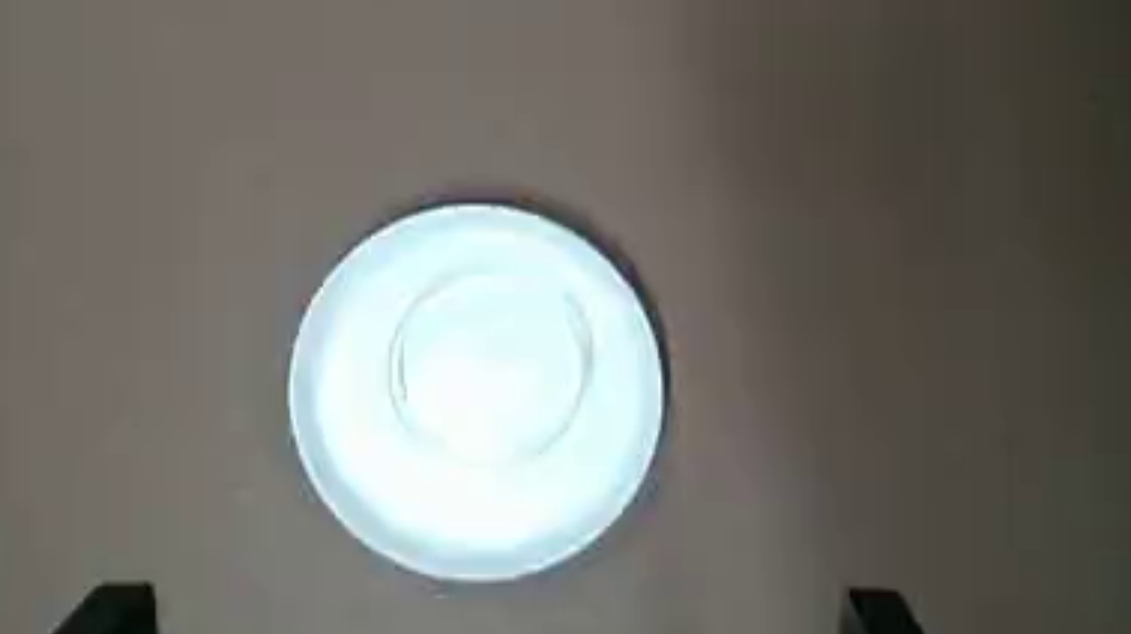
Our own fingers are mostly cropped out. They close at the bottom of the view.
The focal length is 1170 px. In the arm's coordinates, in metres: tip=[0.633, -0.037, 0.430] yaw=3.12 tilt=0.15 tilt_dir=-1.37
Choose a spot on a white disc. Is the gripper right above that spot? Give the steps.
White disc: pixel (480, 357)
Spot straight below the gripper: (594, 347)
Offset right in the image ~ -0.057 m
Offset up in the image ~ -0.005 m
Image right, in the arm's axes = (cos(yaw), sin(yaw)) = (cos(3.12), sin(3.12)) = (-1.000, 0.022)
Image up, in the arm's axes = (-sin(yaw), cos(yaw)) = (-0.022, -1.000)
Move = offset right * image right + offset up * image up = -0.057 * (-1.000, 0.022) + (-0.005) * (-0.022, -1.000) = (0.057, 0.004) m
Target = tip + move = (0.633, -0.037) + (0.057, 0.004) = (0.690, -0.033) m
Distance to move = sqrt(0.057**2 + 0.004**2) = 0.057 m
Lined up (within 0.02 m)? 0.057 >= 0.02, so no
